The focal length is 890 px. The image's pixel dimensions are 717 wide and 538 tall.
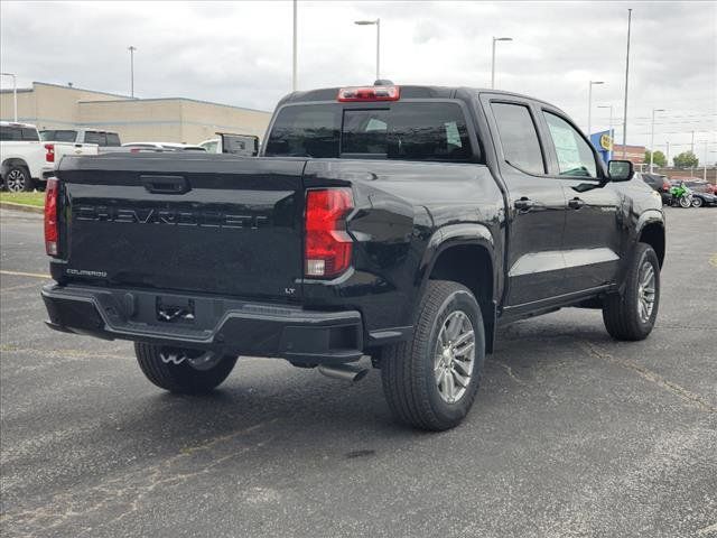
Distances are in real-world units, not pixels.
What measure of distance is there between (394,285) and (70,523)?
1.86m

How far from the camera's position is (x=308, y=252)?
416 centimetres

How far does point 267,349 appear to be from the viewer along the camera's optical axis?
422 cm

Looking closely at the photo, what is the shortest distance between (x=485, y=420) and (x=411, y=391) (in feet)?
2.41

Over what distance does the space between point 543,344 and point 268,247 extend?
12.7 feet

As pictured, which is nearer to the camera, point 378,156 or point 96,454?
point 96,454

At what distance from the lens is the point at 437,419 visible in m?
4.80

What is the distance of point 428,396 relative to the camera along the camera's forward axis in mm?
4680

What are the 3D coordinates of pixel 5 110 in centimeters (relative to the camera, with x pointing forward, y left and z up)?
(6456, 2577, 1156)

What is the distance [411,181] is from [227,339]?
1265 mm

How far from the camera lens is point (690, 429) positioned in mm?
4934

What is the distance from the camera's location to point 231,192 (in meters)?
4.31

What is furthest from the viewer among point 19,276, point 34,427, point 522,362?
point 19,276

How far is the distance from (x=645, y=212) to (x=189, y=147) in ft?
74.2

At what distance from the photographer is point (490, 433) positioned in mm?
4930

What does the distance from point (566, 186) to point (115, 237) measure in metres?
3.21

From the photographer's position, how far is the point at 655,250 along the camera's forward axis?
26.4 feet

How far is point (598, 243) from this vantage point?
677 centimetres

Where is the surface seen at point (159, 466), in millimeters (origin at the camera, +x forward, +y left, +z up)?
(4492, 1009, -1003)

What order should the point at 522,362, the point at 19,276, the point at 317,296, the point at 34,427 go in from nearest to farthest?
the point at 317,296 → the point at 34,427 → the point at 522,362 → the point at 19,276

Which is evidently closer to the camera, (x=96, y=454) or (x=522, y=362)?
(x=96, y=454)

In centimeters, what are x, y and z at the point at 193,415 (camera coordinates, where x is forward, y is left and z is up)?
(545, 102, -90)

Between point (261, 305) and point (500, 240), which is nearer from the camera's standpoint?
point (261, 305)
